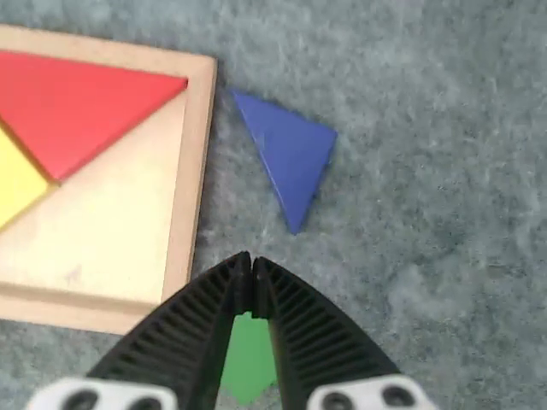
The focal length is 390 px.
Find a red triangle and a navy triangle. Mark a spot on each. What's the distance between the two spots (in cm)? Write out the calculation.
Red triangle: at (78, 102), depth: about 16.0 cm
Navy triangle: at (291, 163), depth: about 16.3 cm
Difference across the image: about 9.1 cm
Depth difference = 16.3 - 16.0 = 0.3 cm
Straight-line distance = sqrt(difference across the image^2 + depth difference^2) = sqrt(9.1^2 + 0.3^2) = 9.1 cm
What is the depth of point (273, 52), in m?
0.166
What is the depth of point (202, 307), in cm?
9.9
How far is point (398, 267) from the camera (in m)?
0.177
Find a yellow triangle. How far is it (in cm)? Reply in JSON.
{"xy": [17, 179], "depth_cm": 16.3}
